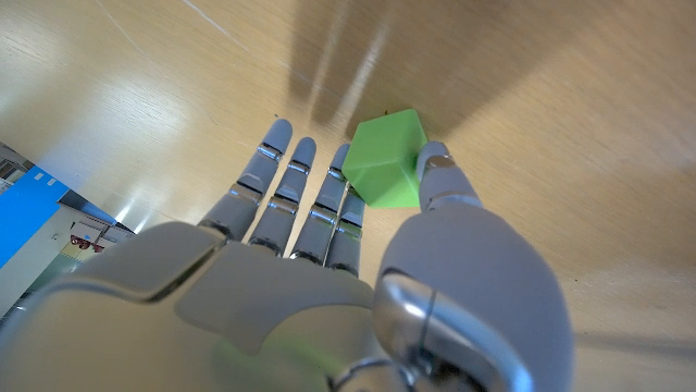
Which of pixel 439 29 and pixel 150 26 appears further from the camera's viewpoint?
pixel 150 26

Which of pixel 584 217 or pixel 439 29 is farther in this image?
pixel 584 217

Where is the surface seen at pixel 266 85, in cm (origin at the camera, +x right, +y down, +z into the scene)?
(-5.5, -7.6, 17.1)

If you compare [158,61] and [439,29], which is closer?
[439,29]

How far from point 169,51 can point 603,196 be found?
310 millimetres

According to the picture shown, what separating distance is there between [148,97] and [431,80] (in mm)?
257

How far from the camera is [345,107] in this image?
0.163m

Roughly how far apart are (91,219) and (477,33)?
647.6 cm

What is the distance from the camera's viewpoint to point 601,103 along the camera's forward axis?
0.372 ft

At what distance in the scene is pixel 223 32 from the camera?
149 mm

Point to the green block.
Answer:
(385, 170)

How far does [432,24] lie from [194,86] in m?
0.186

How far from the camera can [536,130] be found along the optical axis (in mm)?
133

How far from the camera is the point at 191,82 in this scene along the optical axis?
195 mm

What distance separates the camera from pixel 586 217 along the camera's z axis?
6.70 inches

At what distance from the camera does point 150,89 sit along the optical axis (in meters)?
0.221

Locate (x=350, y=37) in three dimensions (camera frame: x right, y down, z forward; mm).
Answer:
(4, -80, 127)

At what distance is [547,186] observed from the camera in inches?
6.34
